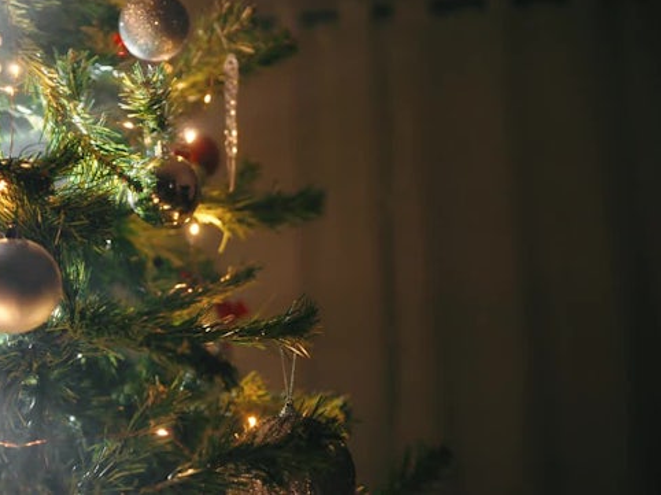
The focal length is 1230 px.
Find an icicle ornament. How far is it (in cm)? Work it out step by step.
Position in the image: (231, 117)
Opposite edges: (231, 191), (232, 54)
Apparent span = √((232 - 231)² + (191 - 54)²) = 137 px
True span ≈ 11.3 cm
Depth = focal length × true span / apparent span = 1230 × 11.3 / 137 = 101.5 cm
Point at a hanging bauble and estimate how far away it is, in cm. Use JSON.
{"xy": [13, 285], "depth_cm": 75.7}
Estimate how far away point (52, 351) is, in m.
0.835
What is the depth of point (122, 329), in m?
0.789
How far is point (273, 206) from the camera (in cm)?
105.9
